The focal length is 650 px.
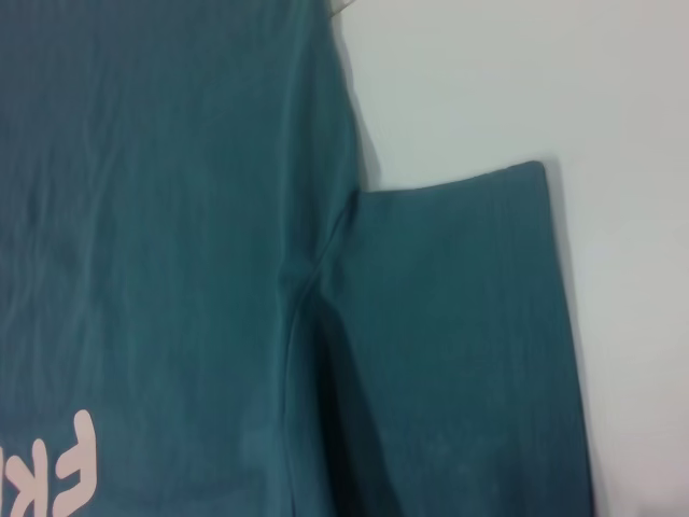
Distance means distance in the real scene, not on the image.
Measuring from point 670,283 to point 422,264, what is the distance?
86 millimetres

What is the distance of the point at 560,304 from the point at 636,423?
0.142ft

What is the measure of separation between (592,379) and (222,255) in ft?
0.585

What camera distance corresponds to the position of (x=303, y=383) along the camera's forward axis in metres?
0.247

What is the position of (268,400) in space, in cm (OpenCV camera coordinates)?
(-3.4, 5.7, 26.6)

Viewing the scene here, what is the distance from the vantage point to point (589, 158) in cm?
22.8

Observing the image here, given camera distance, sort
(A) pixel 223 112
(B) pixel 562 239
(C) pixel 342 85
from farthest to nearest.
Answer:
(A) pixel 223 112, (C) pixel 342 85, (B) pixel 562 239

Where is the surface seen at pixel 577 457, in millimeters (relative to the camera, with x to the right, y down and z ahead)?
(68, 59, 199)

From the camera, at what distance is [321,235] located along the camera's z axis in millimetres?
277

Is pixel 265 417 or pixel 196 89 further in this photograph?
pixel 196 89

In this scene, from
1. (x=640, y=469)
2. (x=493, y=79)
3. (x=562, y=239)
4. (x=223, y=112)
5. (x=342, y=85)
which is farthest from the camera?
(x=223, y=112)

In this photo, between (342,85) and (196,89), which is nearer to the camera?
(342,85)

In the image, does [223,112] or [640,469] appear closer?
[640,469]

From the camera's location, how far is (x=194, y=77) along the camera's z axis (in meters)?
0.373

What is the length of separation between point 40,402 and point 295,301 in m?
0.180

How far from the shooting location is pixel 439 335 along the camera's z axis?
23.6 centimetres

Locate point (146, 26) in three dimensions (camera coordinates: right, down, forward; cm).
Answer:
(-13.0, -14.9, 41.9)

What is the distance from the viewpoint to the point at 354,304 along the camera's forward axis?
10.19 inches

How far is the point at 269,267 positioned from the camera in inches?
11.46

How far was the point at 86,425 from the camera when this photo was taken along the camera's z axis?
0.327 metres

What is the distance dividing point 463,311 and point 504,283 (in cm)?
1.8

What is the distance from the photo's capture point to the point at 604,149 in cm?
22.6

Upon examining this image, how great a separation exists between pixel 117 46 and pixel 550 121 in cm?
30.8
